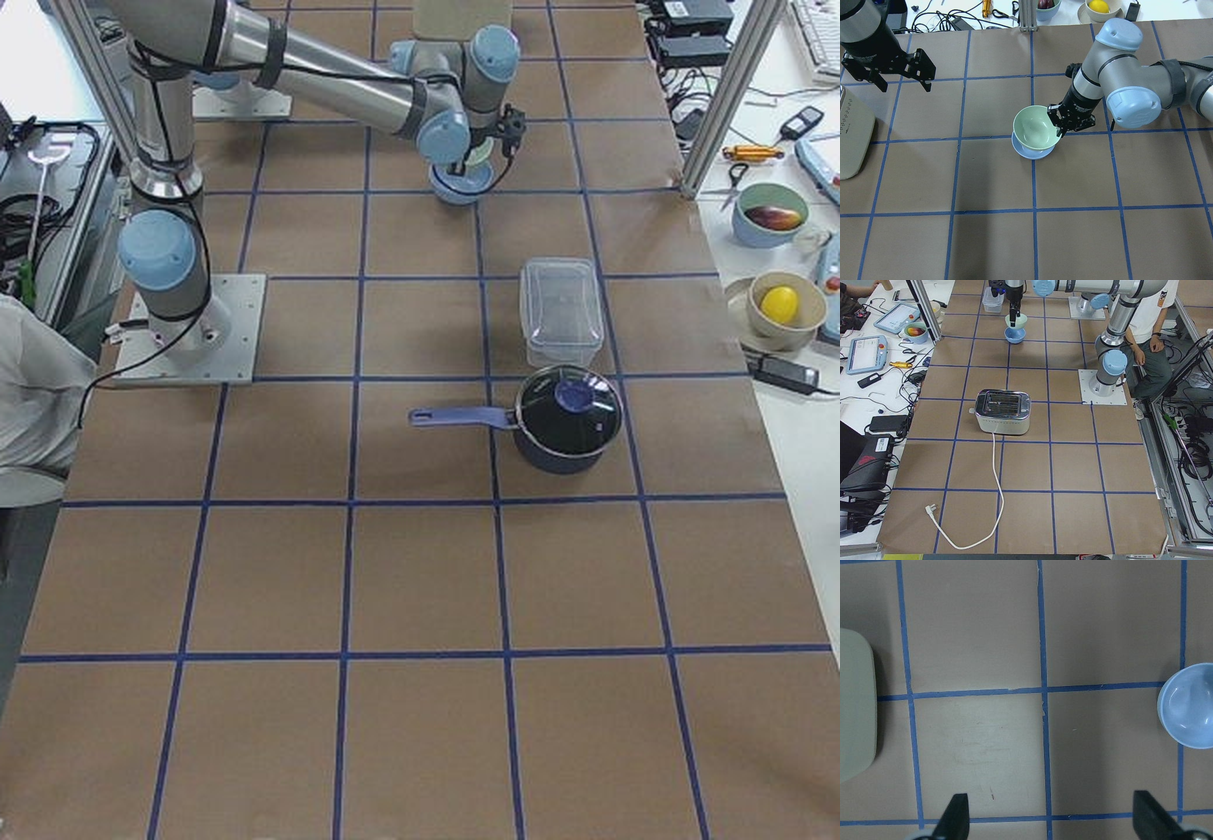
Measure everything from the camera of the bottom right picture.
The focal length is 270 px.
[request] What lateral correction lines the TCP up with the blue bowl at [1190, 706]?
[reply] Approximately 10.6 in to the right.
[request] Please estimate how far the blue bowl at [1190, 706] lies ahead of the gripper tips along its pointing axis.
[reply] That'd be 12.5 in.
